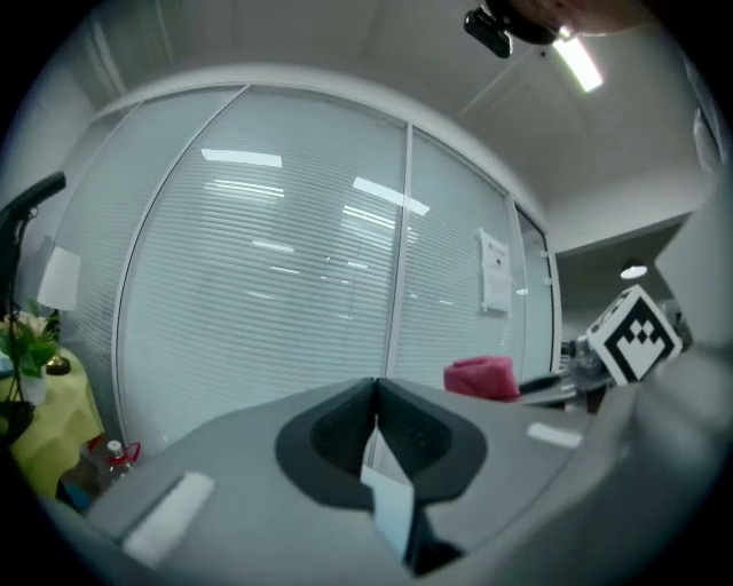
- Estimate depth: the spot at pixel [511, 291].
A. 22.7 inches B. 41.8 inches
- B
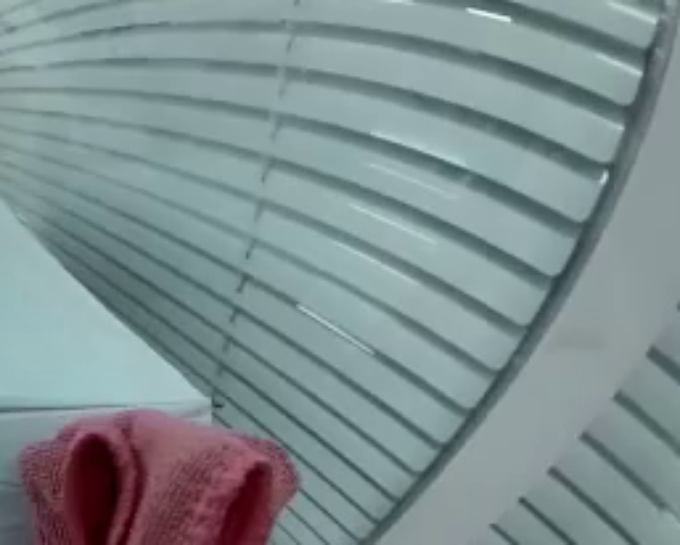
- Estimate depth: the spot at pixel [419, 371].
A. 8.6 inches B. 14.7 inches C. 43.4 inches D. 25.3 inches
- A
